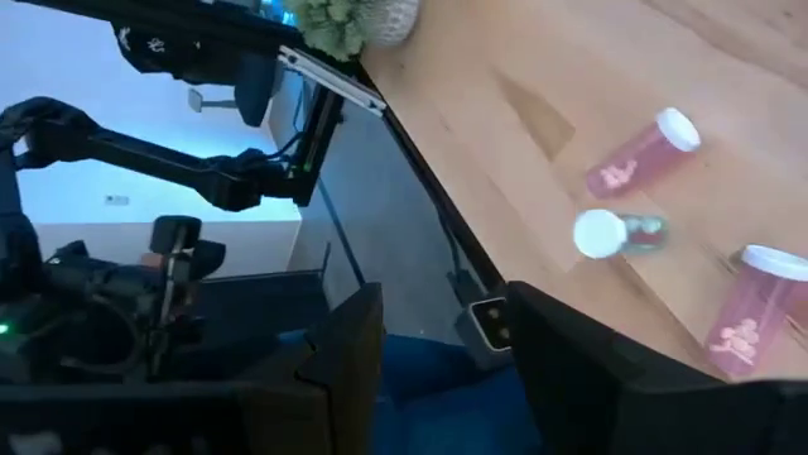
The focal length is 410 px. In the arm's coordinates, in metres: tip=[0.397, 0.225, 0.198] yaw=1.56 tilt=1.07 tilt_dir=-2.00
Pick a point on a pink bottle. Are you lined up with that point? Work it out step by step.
Pink bottle: pixel (663, 144)
Spot straight below the gripper: (756, 266)
Gap right in the picture ≈ -0.044 m
Gap up in the picture ≈ 0.070 m
Picture right, in the arm's axes = (cos(yaw), sin(yaw)) = (cos(1.56), sin(1.56)) = (0.011, 1.000)
Picture up, in the arm's axes = (-sin(yaw), cos(yaw)) = (-1.000, 0.011)
Move = gap right × picture right + gap up × picture up = -0.044 × (0.011, 1.000) + 0.070 × (-1.000, 0.011) = (-0.070, -0.043) m
Target = tip + move = (0.397, 0.225) + (-0.070, -0.043) = (0.327, 0.182) m
Distance to move = √((-0.070)² + (-0.043)²) = 0.082 m
Lined up (within 0.02 m)? 0.082 ≥ 0.02, so no
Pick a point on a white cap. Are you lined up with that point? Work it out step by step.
White cap: pixel (599, 231)
Spot straight below the gripper: (756, 266)
Gap right in the picture ≈ -0.048 m
Gap up in the picture ≈ 0.017 m
Picture right, in the arm's axes = (cos(yaw), sin(yaw)) = (cos(1.56), sin(1.56)) = (0.011, 1.000)
Picture up, in the arm's axes = (-sin(yaw), cos(yaw)) = (-1.000, 0.011)
Move = gap right × picture right + gap up × picture up = -0.048 × (0.011, 1.000) + 0.017 × (-1.000, 0.011) = (-0.018, -0.048) m
Target = tip + move = (0.397, 0.225) + (-0.018, -0.048) = (0.379, 0.177) m
Distance to move = √((-0.018)² + (-0.048)²) = 0.051 m
Lined up (within 0.02 m)? 0.051 ≥ 0.02, so no
